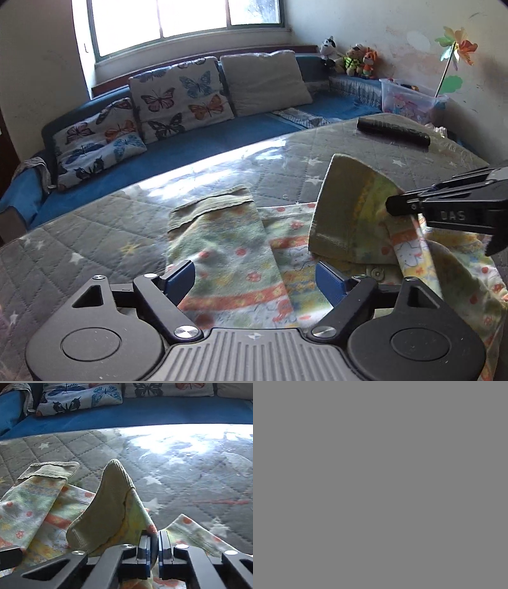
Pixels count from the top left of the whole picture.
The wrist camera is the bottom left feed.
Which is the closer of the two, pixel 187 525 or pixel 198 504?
pixel 187 525

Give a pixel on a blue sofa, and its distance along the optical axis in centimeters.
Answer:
(153, 415), 118.1 centimeters

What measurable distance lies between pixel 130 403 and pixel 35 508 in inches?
48.38

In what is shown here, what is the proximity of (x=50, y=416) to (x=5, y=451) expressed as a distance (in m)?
1.054

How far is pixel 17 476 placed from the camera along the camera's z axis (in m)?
0.328

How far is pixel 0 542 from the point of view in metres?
0.214

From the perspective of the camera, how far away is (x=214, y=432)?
1.121 feet

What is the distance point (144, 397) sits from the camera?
1.410 metres

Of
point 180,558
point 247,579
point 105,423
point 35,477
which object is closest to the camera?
point 247,579

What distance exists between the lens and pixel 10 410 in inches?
50.69

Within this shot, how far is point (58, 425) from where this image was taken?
1235mm

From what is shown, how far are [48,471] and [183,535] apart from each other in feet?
0.605

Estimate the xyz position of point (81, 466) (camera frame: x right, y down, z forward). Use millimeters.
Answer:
(-65, -27, 318)

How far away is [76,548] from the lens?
186mm

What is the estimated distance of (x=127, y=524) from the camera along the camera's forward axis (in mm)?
158

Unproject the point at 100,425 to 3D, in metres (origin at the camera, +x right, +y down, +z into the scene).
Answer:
(-0.141, -0.319, 1.159)

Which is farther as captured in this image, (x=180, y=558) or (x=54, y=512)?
(x=54, y=512)

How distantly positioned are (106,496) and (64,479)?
0.107 meters
